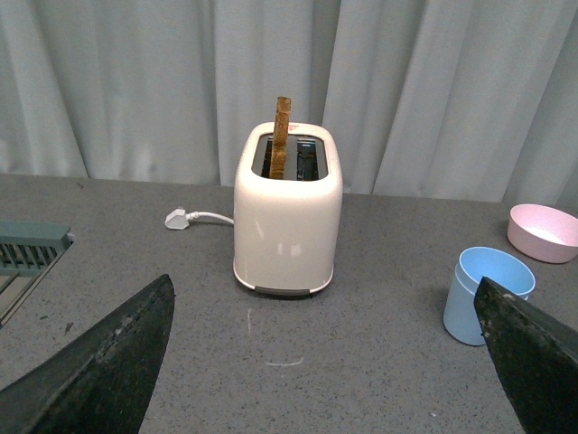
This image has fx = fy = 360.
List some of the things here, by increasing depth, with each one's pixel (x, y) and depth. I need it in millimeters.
- white toaster: [285, 230], 408 mm
- light blue cup: [483, 257], 429 mm
- grey plastic rack: [28, 250], 562 mm
- grey curtain: [470, 99], 614 mm
- pink bowl: [547, 234], 628 mm

